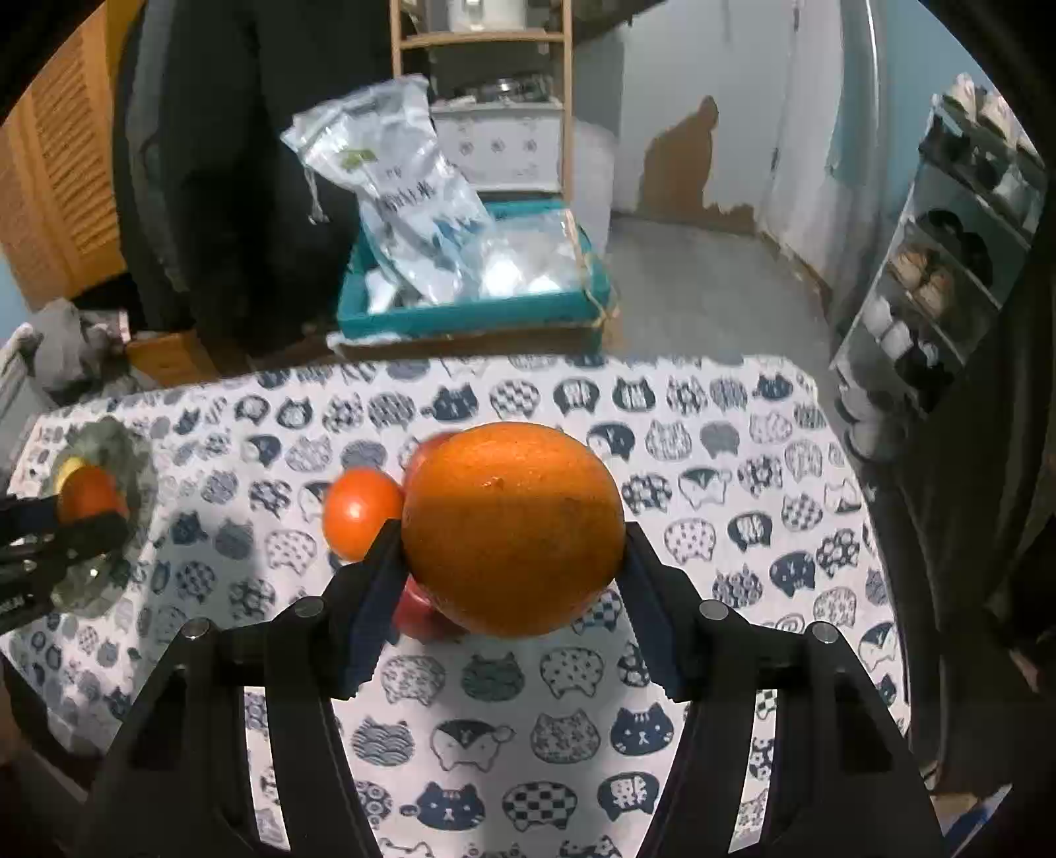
(1) Tell me the distance from the camera to the teal box. In cm, please.
Solution: 49.3 centimetres.
(2) How wide do my fingers need to spread to hold the large orange at (511, 511)? In cm, please.
Solution: 5.6 centimetres.
